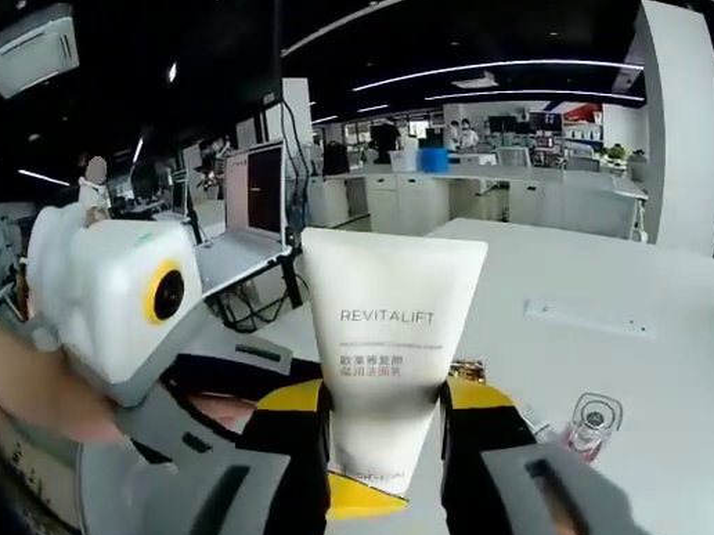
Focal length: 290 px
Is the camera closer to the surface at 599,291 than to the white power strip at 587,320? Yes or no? no
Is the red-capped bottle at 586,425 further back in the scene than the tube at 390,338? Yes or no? yes
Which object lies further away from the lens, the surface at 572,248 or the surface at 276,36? surface at 572,248
